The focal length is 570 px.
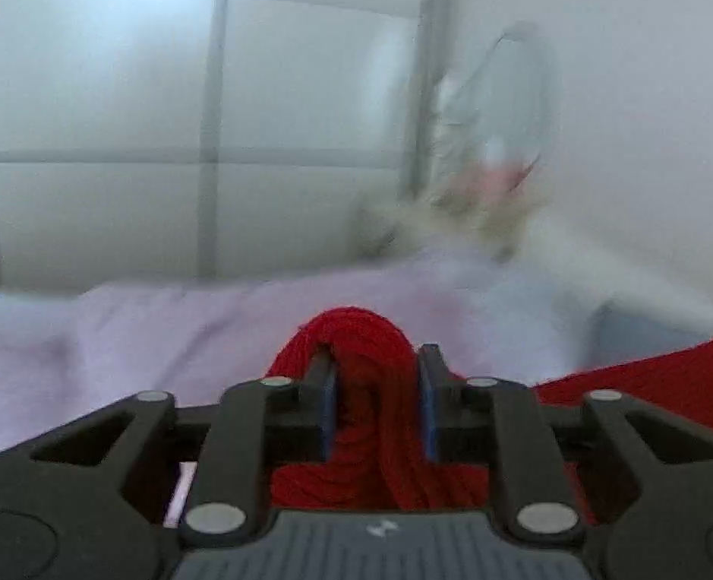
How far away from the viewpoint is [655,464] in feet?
0.235

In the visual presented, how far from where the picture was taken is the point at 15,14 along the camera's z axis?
1577mm

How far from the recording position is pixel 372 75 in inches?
82.99

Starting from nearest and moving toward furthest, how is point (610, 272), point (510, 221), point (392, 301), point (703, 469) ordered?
point (703, 469), point (392, 301), point (610, 272), point (510, 221)

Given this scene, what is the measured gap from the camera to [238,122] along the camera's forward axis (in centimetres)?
200.6

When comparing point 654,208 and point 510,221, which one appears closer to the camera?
point 654,208

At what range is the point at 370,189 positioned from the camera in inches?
89.94

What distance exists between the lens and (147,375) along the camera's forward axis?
78.7cm

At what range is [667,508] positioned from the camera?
6.2 centimetres

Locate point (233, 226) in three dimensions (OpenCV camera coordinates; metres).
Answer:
(-0.465, -0.233, 2.144)

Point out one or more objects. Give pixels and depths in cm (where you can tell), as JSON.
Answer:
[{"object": "red knit sweater", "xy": [696, 378]}, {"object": "stand", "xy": [486, 158], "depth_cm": 184.0}, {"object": "white wardrobe", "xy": [210, 38], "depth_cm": 185.5}]

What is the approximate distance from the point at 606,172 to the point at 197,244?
1450 mm

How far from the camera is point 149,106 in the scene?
187.6 centimetres

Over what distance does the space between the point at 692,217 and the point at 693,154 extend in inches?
5.87

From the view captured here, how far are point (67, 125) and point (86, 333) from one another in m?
1.262

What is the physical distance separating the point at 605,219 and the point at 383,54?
1115mm

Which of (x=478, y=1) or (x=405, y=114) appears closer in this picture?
(x=478, y=1)

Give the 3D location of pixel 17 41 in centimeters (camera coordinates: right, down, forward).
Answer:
(-119.8, -82.5, 161.7)
